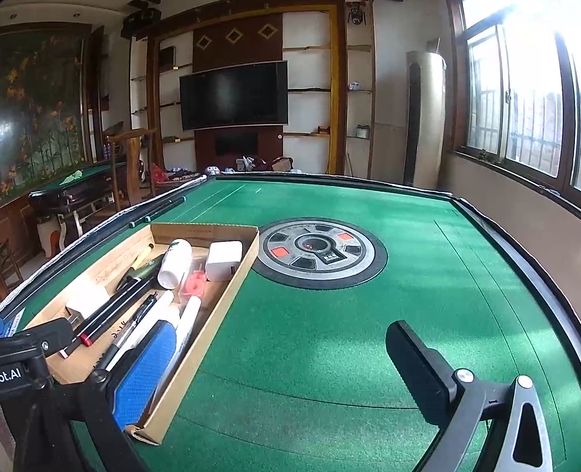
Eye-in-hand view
Query: What's the z-distance of the white bottle at pixel (176, 264) from the camera, in mm? No need to be exact. Format: JSON
Result: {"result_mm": 287}
Query: Check which of the green felt desk at pixel (364, 332) and the shallow cardboard tray at pixel (238, 273) is farther from the camera. Format: JSON
Result: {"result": "shallow cardboard tray"}
Query: Tell me how far into the scene the spot at (229, 244) sits, measured from the camera. I need it in mm. No need to be exact. Format: JSON
Result: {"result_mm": 340}
Query: How far back from the lens is the spot at (157, 364), in mm? No need to be exact. Format: JSON
Result: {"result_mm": 81}
Query: nearer the camera? the spot at (319, 315) or the spot at (237, 246)
Format: JSON
Result: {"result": "spot at (319, 315)"}
Query: Taking depth into account, what's the distance between the spot at (248, 88) and the white charger at pixel (223, 260), in mm? No need to be exact. Format: JSON
Result: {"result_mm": 2477}
Query: Depth check: which is nearer the camera, the white charger at pixel (223, 260) or the spot at (248, 398)? Format: JSON
Result: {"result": "spot at (248, 398)"}
